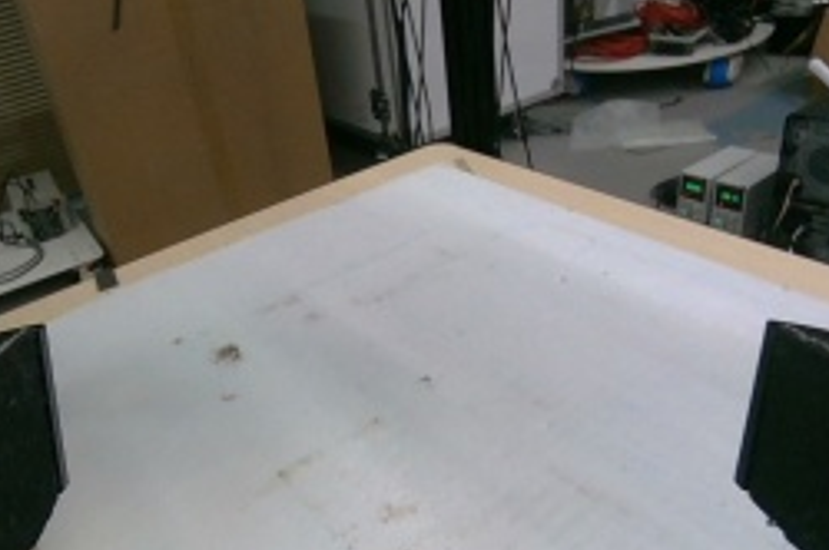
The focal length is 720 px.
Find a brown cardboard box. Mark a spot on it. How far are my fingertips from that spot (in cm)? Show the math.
Where the fingertips would meet: at (377, 362), depth ≈ 11.2 cm
Brown cardboard box: at (187, 107), depth ≈ 216.4 cm
Forward = object depth − fingertip depth = 216.4 − 11.2 = 205.2 cm
Right of the fingertips ≈ -40.9 cm
Down from the fingertips ≈ -64.6 cm
Total distance = √(forward² + right² + down²) = √(205.2² + (-40.9)² + (-64.6)²) = 219.0 cm
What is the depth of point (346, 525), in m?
0.389
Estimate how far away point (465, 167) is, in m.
0.784
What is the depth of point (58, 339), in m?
0.617
